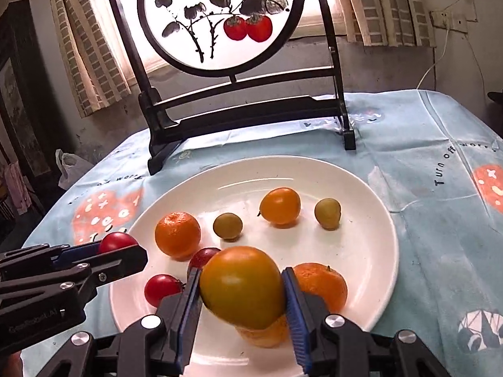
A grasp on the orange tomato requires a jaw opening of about 3.8 cm.
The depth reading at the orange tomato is 10.0 cm.
